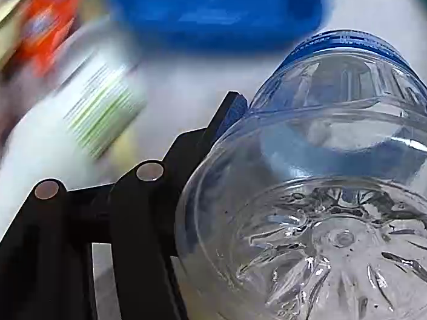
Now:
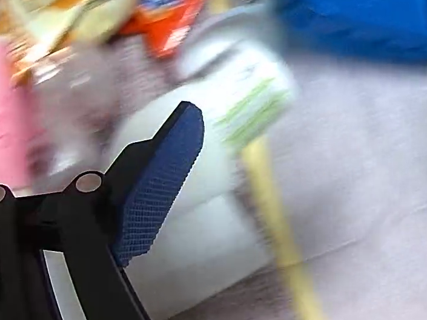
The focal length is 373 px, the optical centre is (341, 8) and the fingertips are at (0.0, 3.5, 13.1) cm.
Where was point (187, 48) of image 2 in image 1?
[59, 64]
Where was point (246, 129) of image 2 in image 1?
[96, 132]
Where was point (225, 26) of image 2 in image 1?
[83, 42]
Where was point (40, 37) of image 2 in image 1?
out of view
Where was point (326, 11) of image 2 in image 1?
[150, 19]
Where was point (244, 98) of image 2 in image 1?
[86, 107]
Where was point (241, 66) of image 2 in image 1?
[86, 78]
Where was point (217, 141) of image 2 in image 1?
[72, 147]
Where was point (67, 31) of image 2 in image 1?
out of view
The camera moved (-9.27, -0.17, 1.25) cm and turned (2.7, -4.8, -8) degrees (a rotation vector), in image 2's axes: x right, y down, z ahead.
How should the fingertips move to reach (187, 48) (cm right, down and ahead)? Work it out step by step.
In image 1: (59, 64)
Lens distortion: too large to triangulate
Estimated depth ≈ 20.4 cm
Right of the camera ≈ -9.0 cm
Down from the camera ≈ 2.3 cm
Offset = (right, down, depth) - fingertips = (-9.0, 2.3, 20.4) - (0.0, 3.5, 13.1) = (-9.0, -1.2, 7.3) cm
Between the fingers? no
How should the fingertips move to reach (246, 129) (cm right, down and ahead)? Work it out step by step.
In image 1: (96, 132)
Lens distortion: too large to triangulate
Estimated depth ≈ 17.8 cm
Right of the camera ≈ -4.8 cm
Down from the camera ≈ 6.1 cm
Offset = (right, down, depth) - fingertips = (-4.8, 6.1, 17.8) - (0.0, 3.5, 13.1) = (-4.8, 2.6, 4.7) cm
Between the fingers? no
